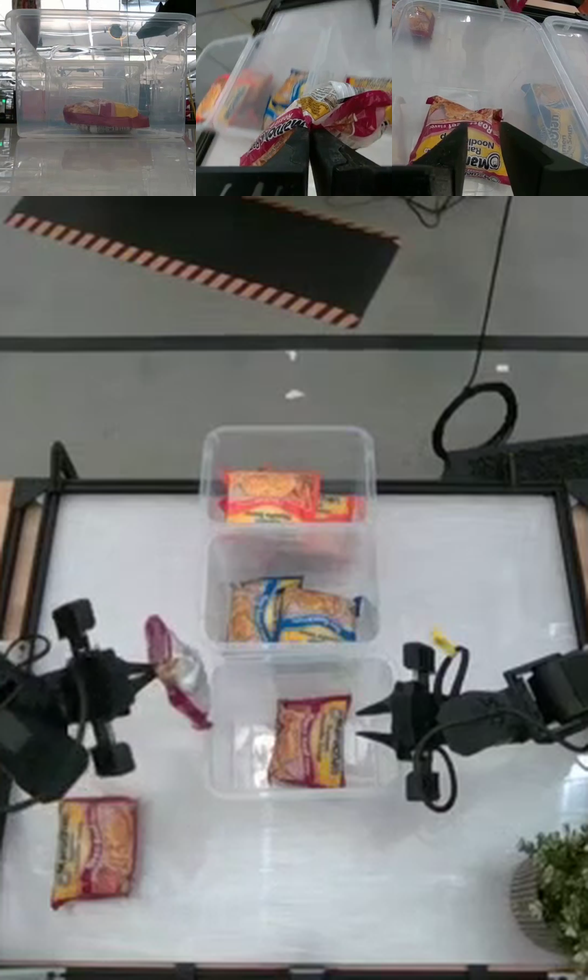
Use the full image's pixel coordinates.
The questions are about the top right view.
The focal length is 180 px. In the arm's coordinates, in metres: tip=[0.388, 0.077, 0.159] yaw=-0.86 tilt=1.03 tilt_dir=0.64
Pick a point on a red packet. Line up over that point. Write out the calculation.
Red packet: pixel (481, 140)
Going straight down, the gripper lands at: (459, 186)
Offset right in the picture ≈ 0.022 m
Offset up in the picture ≈ 0.044 m
Picture right, in the arm's axes = (cos(yaw), sin(yaw)) = (cos(-0.86), sin(-0.86)) = (0.652, -0.758)
Picture up, in the arm's axes = (-sin(yaw), cos(yaw)) = (0.758, 0.652)
Move = offset right × picture right + offset up × picture up = 0.022 × (0.652, -0.758) + 0.044 × (0.758, 0.652) = (0.048, 0.012) m
Target = tip + move = (0.388, 0.077) + (0.048, 0.012) = (0.436, 0.089) m
Distance to move = √(0.048² + 0.012²) = 0.049 m
Lined up already (within 0.02 m)? 0.049 ≥ 0.02, so no
